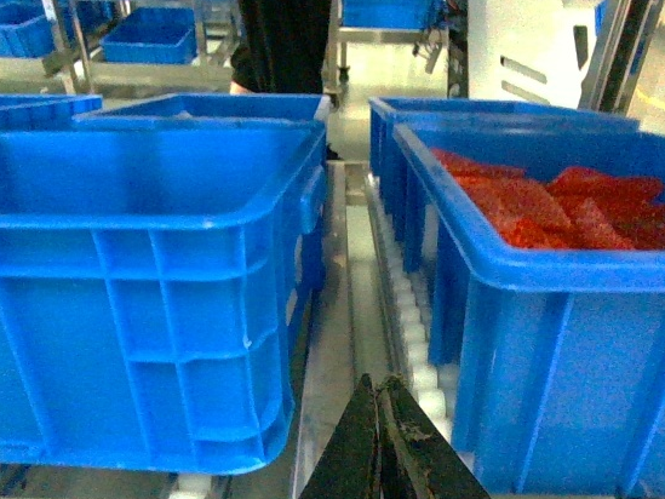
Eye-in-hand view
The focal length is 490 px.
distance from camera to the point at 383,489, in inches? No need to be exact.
3

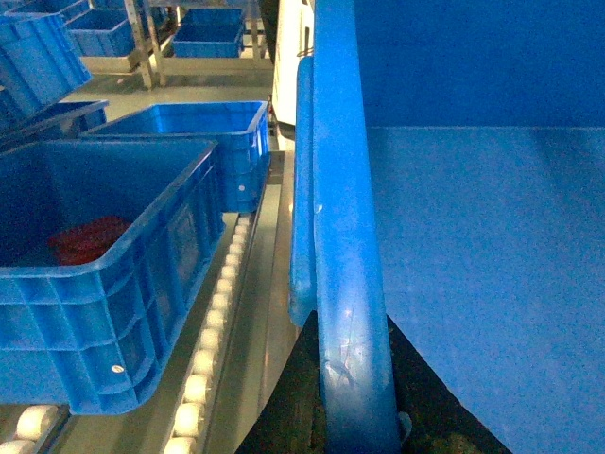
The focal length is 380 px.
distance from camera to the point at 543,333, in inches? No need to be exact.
10

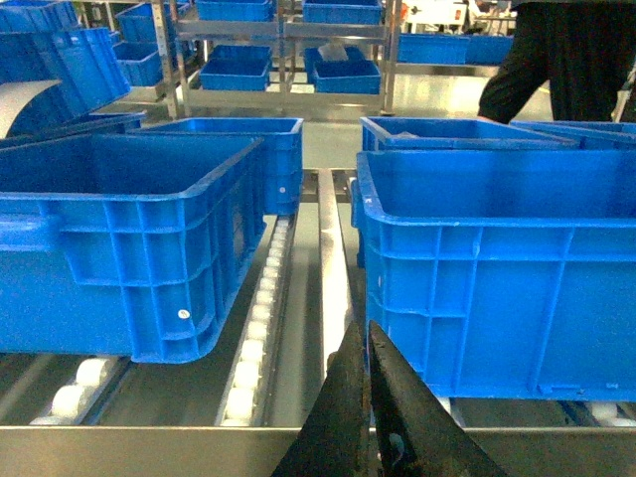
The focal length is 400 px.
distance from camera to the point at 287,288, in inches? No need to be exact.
24

